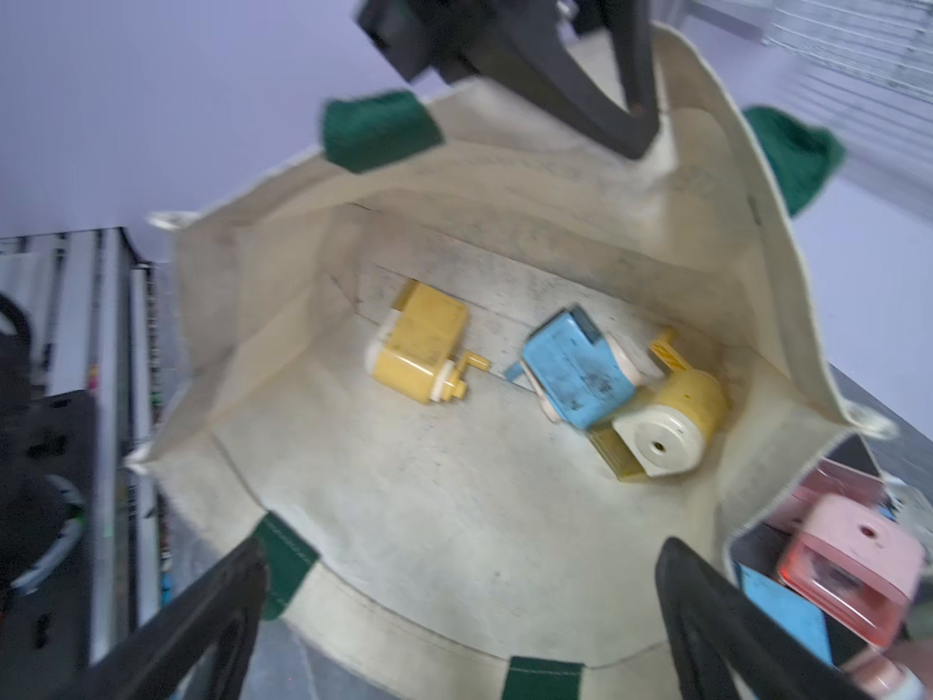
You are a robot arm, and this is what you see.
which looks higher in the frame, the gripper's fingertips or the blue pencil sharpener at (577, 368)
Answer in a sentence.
In the frame, the blue pencil sharpener at (577, 368) appears higher than the gripper's fingertips.

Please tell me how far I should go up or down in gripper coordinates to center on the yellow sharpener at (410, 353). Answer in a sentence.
It's 0.06 m down.

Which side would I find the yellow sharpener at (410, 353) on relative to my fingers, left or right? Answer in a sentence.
That's left.

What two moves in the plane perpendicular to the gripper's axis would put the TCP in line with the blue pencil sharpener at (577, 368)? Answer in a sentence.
You'd move 0.09 m right and 0.07 m down.

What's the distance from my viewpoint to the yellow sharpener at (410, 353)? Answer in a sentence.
It's about 0.32 m away.

